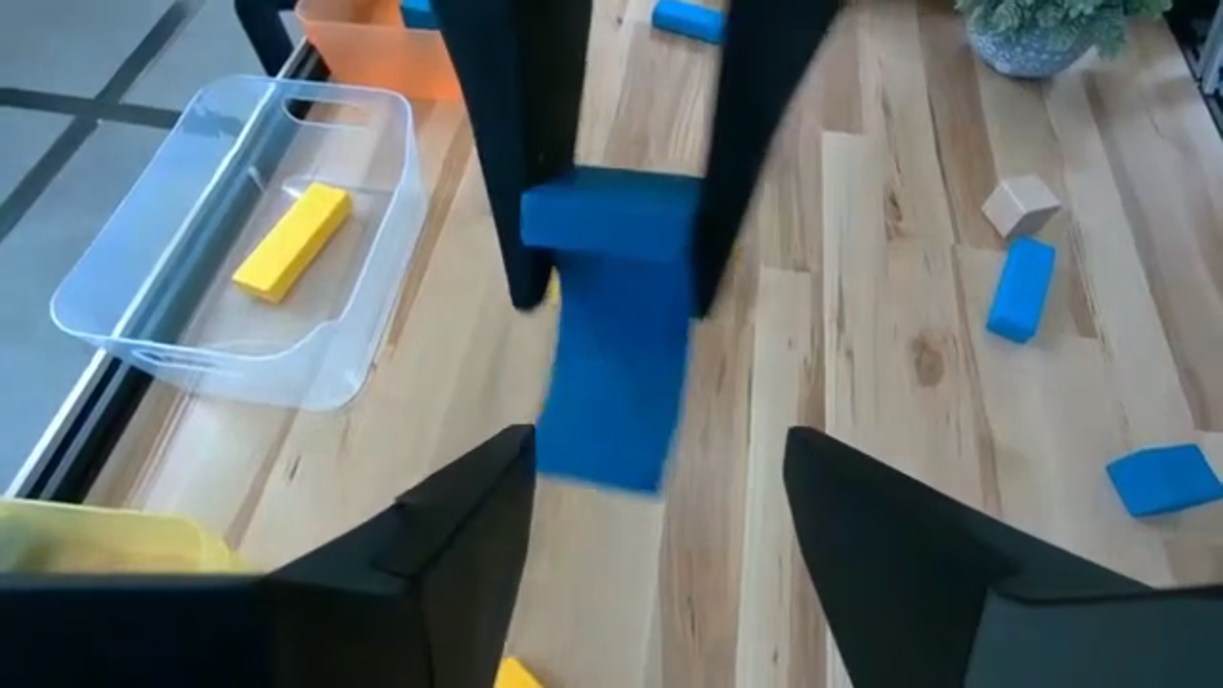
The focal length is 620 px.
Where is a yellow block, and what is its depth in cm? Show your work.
Pixel: (274, 266)
Endpoints: (252, 293), (335, 188)
Apparent span = sqrt((335 - 252)^2 + (293 - 188)^2) = 134 px
Physical span: about 9.3 cm
Distance = focal length * physical span / apparent span = 620 * 9.3 / 134 = 43.0 cm
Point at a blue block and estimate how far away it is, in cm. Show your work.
Pixel: (1025, 279)
Endpoints: (998, 282), (1045, 296)
Apparent span = sqrt((1045 - 998)^2 + (296 - 282)^2) = 49 px
Physical span: about 3.0 cm
Distance = focal length * physical span / apparent span = 620 * 3.0 / 49 = 38.0 cm
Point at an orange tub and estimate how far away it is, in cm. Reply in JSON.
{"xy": [388, 56], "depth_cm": 47.1}
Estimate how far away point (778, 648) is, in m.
0.307
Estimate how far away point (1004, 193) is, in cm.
42.9
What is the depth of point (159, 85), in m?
1.809
